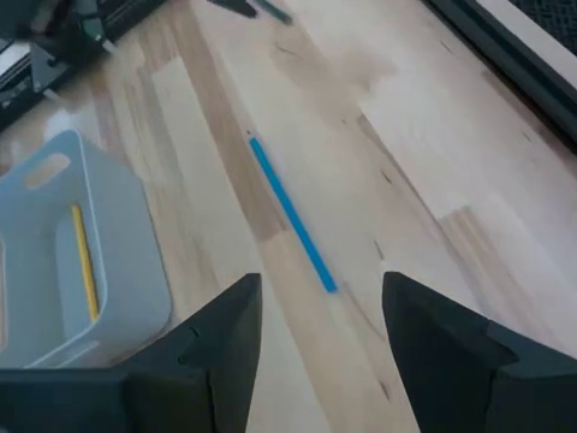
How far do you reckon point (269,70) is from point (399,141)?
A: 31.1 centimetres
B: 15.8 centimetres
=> B: 15.8 centimetres
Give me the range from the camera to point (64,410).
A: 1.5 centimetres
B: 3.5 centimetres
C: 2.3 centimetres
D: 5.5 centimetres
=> B: 3.5 centimetres
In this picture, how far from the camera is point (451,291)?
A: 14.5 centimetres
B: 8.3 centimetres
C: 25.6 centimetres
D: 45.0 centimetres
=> C: 25.6 centimetres
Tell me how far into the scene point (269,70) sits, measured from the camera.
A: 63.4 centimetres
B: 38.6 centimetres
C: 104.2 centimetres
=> B: 38.6 centimetres
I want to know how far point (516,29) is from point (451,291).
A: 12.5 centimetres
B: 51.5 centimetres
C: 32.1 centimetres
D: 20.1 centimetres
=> D: 20.1 centimetres
